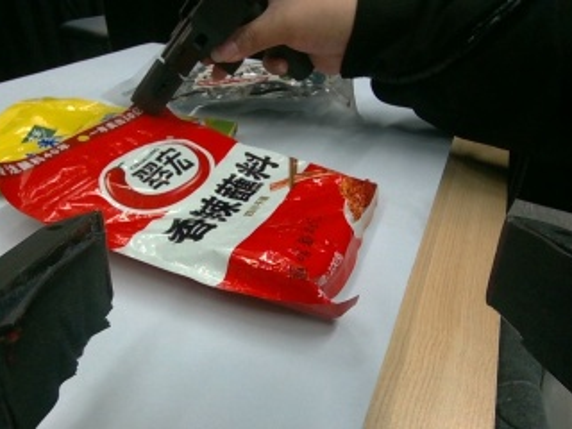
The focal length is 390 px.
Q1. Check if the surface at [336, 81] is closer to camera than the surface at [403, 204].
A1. No.

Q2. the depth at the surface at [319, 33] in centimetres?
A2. It's about 29.2 cm away.

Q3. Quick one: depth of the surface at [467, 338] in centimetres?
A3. Maybe 21.5 cm.

